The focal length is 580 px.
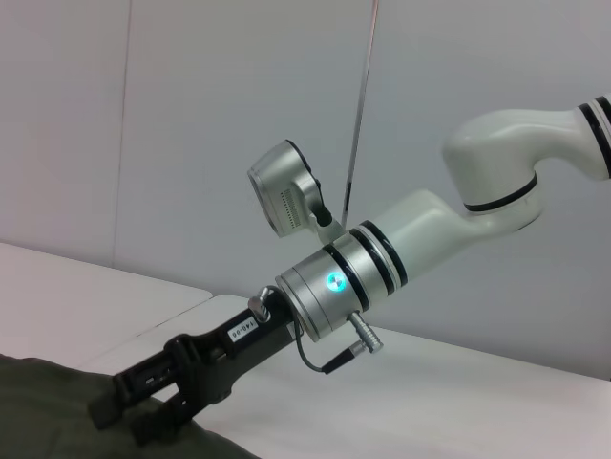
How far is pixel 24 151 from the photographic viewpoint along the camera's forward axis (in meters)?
0.973

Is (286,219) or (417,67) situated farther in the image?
(417,67)

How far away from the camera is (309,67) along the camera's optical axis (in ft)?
2.676

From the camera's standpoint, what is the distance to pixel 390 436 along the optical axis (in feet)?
1.756

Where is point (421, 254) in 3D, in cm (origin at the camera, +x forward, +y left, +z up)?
(47.5, -10.0, -1.8)

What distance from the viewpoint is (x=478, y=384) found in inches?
26.56

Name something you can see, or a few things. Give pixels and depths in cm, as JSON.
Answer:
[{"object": "grey wall", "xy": [191, 115], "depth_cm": 87.8}]

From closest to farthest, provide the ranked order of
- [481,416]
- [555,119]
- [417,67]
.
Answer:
[555,119], [481,416], [417,67]

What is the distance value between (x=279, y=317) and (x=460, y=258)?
398 millimetres

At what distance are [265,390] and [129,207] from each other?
46.3 centimetres

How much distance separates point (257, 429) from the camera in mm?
517

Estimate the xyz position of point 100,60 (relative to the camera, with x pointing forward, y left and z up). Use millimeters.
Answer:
(906, 306, 266)

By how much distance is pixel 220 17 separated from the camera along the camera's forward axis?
84.2 cm

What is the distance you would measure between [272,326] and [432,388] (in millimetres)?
261

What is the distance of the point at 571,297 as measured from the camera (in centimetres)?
76.5

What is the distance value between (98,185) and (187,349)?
1.844 feet

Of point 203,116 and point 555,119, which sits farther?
point 203,116

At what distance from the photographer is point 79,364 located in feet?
1.972
